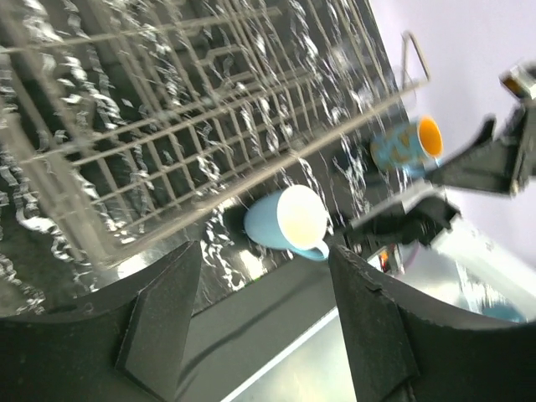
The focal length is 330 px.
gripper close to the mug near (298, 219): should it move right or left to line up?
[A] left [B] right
[B] right
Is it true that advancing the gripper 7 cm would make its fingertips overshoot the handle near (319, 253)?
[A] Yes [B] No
[B] No
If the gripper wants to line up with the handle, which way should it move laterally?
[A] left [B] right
[B] right
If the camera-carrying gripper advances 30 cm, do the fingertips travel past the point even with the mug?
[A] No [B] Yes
[B] Yes
